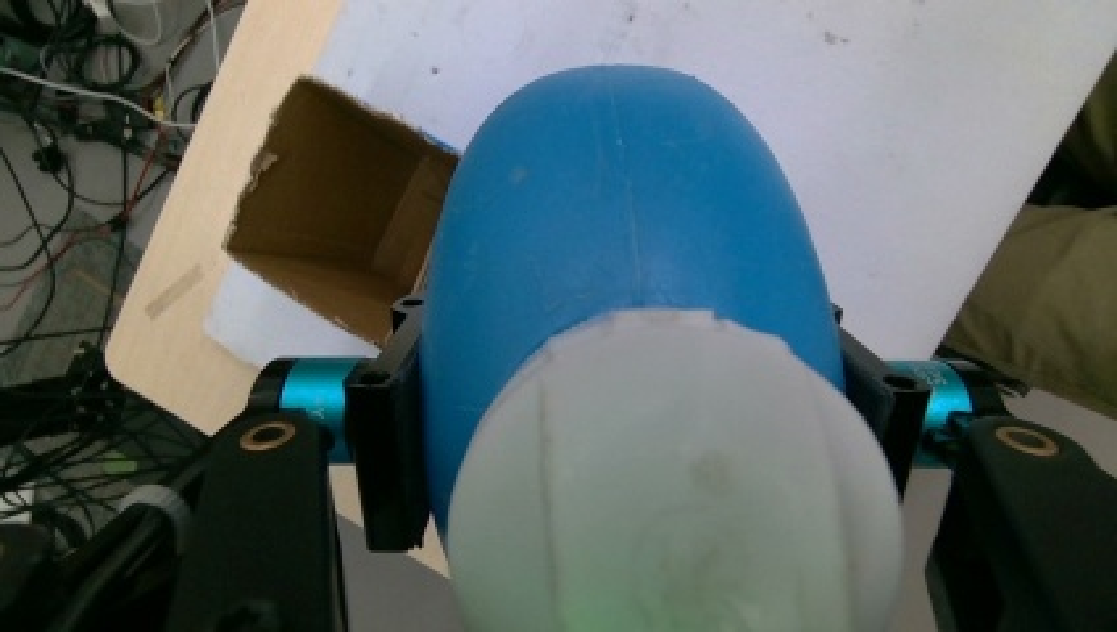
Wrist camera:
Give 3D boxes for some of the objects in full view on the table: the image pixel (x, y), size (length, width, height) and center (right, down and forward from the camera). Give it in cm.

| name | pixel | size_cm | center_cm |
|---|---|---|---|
| cardboard box | [341, 204] | [10.8, 9.6, 15.6] | [-10.1, -6.2, 36.1] |

